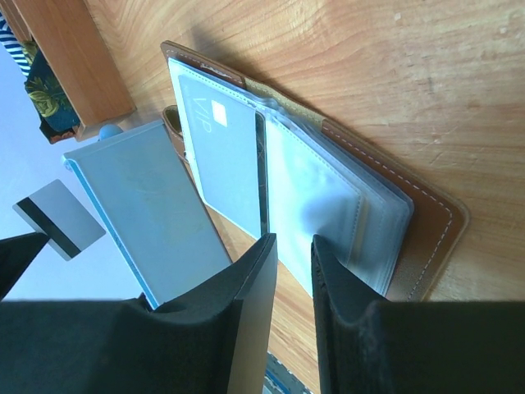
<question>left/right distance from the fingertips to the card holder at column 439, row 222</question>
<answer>right: 4.5cm</answer>
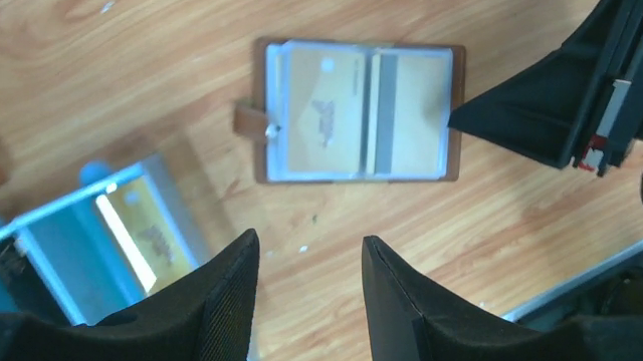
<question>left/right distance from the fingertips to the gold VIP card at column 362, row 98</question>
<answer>right: 3.3cm</answer>
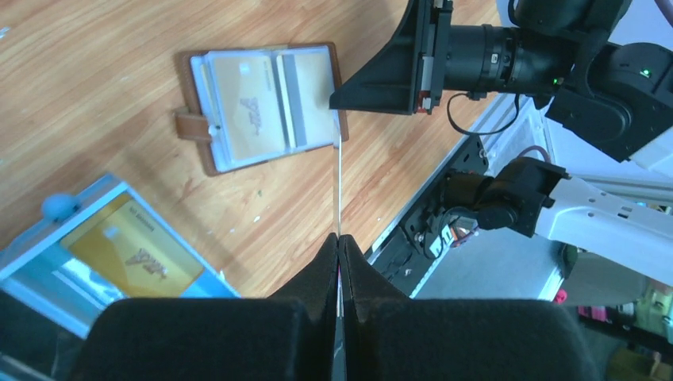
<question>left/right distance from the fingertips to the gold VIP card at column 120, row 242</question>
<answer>left: 17.3cm</answer>
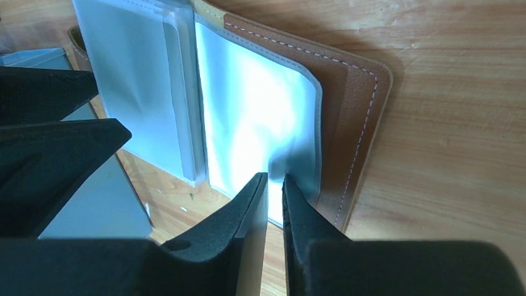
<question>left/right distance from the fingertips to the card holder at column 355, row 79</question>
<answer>right: 2.7cm</answer>
